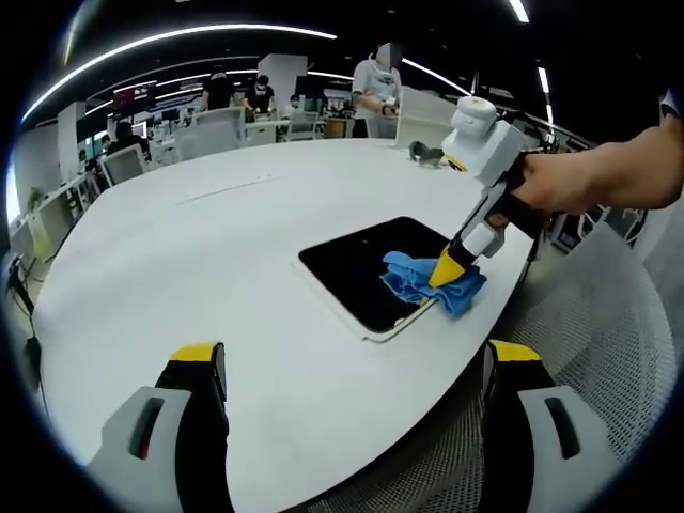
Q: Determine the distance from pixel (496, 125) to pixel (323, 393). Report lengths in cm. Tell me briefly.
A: Straight-line distance, pixel (496, 125) to pixel (323, 393): 28.5 cm.
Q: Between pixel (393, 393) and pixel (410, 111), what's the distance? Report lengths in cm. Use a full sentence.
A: The direct distance between pixel (393, 393) and pixel (410, 111) works out to 136.0 cm.
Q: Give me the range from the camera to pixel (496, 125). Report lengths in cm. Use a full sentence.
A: Pixel (496, 125) lies at roughly 15.2 cm from the camera.
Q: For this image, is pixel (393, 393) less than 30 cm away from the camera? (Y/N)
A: Y
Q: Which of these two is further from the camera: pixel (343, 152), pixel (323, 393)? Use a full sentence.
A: Ranking pixel (343, 152) and pixel (323, 393) by depth, the farther comes out as pixel (343, 152).
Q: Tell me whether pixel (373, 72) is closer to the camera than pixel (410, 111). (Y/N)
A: N
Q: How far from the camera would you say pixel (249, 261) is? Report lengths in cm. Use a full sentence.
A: Relative to the camera, pixel (249, 261) sits at a depth of 30.5 cm.
